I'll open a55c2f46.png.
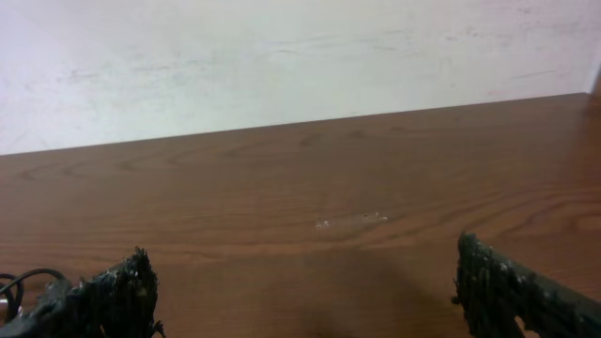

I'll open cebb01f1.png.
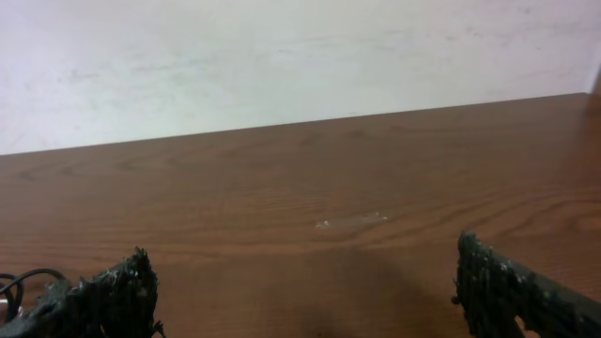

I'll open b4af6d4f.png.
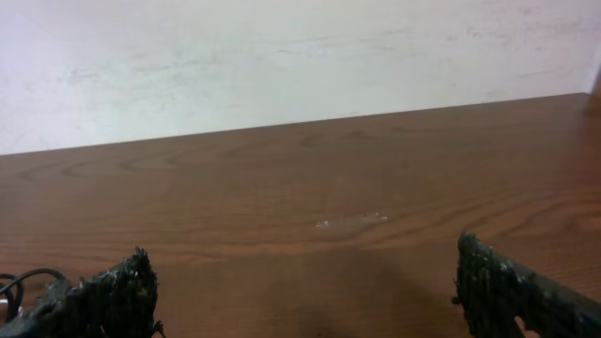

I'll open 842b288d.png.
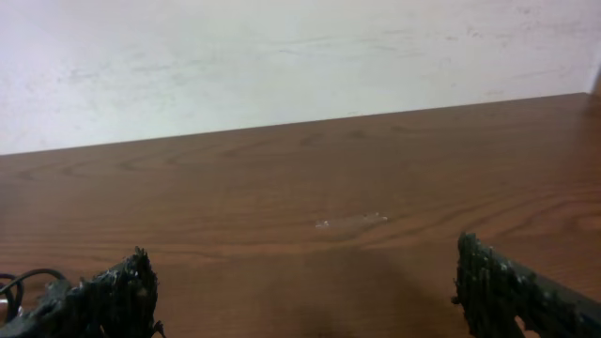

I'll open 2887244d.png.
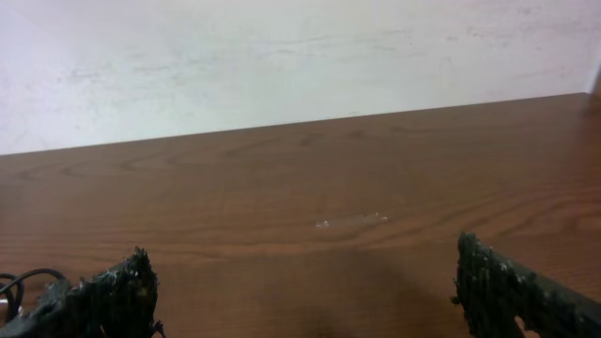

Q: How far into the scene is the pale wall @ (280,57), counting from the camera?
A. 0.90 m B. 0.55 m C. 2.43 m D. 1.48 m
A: B. 0.55 m
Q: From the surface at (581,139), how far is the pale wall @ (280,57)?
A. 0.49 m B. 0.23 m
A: A. 0.49 m
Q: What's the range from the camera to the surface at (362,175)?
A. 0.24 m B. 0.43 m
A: B. 0.43 m
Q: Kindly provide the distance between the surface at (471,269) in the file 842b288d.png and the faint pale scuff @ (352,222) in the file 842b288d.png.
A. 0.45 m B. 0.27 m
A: B. 0.27 m
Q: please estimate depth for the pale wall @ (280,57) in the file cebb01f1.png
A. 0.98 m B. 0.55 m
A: B. 0.55 m
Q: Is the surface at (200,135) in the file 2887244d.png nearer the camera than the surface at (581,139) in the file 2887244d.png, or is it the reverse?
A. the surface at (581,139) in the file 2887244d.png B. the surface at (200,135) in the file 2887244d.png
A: A. the surface at (581,139) in the file 2887244d.png
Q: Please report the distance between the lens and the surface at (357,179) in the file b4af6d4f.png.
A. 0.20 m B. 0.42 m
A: B. 0.42 m
